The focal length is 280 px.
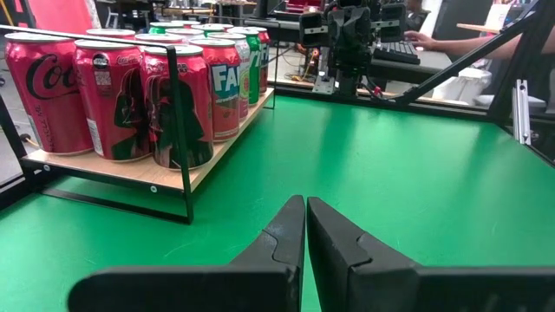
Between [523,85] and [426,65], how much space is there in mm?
450

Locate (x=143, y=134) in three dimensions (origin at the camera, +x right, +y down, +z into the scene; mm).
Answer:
(-157, -27, 321)

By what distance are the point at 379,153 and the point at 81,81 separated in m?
0.460

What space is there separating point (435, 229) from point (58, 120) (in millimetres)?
459

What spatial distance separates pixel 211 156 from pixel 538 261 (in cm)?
39.6

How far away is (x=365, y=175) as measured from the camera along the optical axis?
45.0 centimetres

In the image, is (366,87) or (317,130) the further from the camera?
(366,87)

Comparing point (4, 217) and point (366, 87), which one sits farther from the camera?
point (366, 87)

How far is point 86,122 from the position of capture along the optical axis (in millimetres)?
320

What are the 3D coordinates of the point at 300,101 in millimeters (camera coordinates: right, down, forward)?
(55, -152, 755)

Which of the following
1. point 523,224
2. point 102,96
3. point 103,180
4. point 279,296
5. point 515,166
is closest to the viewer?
point 279,296

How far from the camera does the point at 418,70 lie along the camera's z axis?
101.6cm

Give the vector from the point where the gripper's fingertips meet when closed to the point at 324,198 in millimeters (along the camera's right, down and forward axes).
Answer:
(52, 37, 278)

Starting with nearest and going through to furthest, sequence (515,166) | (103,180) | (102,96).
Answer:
(102,96) → (103,180) → (515,166)

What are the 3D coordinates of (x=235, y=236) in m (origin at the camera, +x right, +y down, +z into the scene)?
(-0.050, 0.087, 0.315)

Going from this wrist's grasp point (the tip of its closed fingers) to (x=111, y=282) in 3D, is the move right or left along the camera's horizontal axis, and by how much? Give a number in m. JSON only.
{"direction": "left", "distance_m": 0.031}

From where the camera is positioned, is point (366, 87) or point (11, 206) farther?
point (366, 87)

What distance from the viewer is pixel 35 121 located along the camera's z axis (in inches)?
12.03

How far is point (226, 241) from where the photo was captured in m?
0.307

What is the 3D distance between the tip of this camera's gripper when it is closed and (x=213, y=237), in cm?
22.8

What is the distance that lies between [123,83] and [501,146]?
0.698m

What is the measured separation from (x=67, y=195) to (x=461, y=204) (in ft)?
1.749

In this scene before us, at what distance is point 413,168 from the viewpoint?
481mm

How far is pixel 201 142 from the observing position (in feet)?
1.034

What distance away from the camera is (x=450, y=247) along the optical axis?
325 mm

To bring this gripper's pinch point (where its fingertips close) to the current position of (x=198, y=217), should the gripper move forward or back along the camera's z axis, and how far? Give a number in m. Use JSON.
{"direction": "forward", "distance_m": 0.225}

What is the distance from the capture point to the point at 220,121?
0.369 metres
